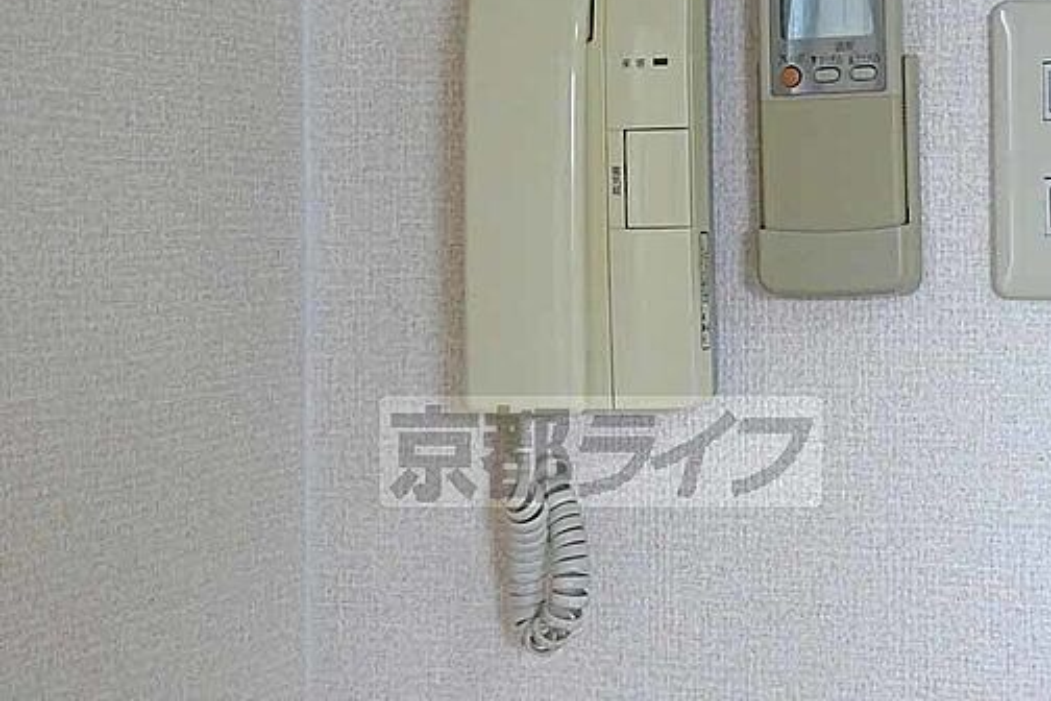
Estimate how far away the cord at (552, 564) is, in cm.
90.6
